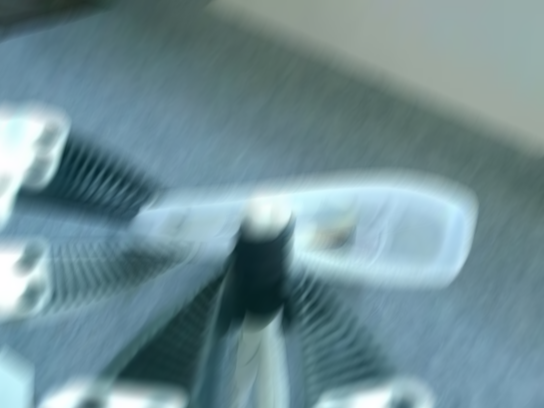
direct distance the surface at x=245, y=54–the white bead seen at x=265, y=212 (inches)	19.7
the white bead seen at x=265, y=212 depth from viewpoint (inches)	4.2
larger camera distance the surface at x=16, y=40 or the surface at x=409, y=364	surface at x=16, y=40
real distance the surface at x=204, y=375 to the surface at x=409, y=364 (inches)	9.2
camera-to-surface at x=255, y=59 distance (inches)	21.6
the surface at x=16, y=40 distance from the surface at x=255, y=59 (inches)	13.7
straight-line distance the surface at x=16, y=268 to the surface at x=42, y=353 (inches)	7.5
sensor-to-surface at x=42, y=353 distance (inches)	10.6
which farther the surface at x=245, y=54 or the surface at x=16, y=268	surface at x=245, y=54
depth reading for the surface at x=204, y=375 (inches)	3.3
